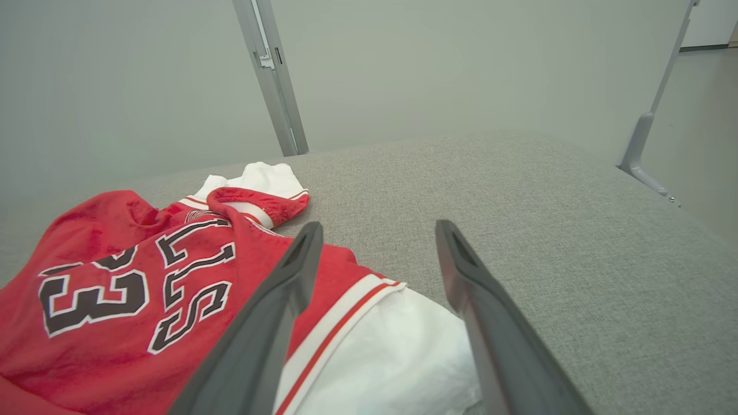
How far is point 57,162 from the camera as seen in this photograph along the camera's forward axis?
0.752 meters

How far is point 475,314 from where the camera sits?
7.0 centimetres

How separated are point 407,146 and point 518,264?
0.892 feet

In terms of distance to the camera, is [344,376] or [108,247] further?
[108,247]

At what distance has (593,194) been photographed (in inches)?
11.35

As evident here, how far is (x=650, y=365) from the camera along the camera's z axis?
158mm

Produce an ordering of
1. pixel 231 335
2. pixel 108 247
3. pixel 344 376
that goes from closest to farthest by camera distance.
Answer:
pixel 231 335
pixel 344 376
pixel 108 247

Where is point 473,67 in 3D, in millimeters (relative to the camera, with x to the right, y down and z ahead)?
(260, -344, 682)

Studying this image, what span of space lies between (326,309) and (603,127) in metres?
0.967

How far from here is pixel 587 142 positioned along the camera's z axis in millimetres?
798

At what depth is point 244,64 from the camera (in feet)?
2.135

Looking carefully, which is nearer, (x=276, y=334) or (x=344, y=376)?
(x=276, y=334)

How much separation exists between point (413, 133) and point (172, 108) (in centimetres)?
62.4

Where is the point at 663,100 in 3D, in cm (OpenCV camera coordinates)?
(81.5, -29.8, 73.0)

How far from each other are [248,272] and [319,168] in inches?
9.13

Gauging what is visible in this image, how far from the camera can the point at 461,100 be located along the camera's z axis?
727 millimetres

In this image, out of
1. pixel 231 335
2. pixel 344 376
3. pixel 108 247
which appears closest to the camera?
pixel 231 335

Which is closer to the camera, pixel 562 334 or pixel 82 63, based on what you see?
pixel 562 334

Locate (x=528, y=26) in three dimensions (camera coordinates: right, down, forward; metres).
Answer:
(0.373, -0.418, 0.633)

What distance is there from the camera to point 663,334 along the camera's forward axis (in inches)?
6.69

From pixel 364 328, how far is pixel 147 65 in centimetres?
80.5

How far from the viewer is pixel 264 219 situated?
0.267 meters
